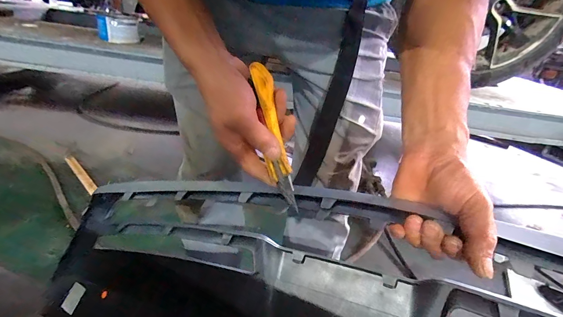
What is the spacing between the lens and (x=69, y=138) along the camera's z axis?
1555mm

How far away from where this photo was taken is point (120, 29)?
1.113 meters

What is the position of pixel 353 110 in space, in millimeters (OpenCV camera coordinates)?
(117, -78, 480)

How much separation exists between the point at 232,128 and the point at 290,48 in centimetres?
21.8

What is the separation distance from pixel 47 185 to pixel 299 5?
1.341m

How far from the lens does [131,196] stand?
49.3 cm

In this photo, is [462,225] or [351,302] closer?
[462,225]

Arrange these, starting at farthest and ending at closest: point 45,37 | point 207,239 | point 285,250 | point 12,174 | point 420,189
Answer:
1. point 12,174
2. point 45,37
3. point 207,239
4. point 285,250
5. point 420,189

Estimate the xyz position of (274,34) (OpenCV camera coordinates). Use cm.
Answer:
(-1.1, -19.1, 45.4)

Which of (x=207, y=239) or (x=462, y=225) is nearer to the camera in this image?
(x=462, y=225)

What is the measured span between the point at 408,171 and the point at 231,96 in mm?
201

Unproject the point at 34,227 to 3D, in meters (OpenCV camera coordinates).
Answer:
(-0.819, 0.229, 0.973)

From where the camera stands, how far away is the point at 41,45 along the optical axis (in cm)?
102.4

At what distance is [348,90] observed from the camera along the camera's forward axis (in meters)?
0.464

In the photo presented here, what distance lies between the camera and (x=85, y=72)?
1.095m

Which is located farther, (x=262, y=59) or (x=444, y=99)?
(x=262, y=59)

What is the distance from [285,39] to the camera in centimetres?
45.6

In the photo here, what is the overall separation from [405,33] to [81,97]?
89.31 inches

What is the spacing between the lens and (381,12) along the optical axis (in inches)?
18.00

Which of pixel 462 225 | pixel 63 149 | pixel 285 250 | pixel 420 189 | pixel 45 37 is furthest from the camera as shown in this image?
pixel 63 149

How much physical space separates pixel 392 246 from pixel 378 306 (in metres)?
0.786

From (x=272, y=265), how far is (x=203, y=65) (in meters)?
0.299

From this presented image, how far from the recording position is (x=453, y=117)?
11.80 inches
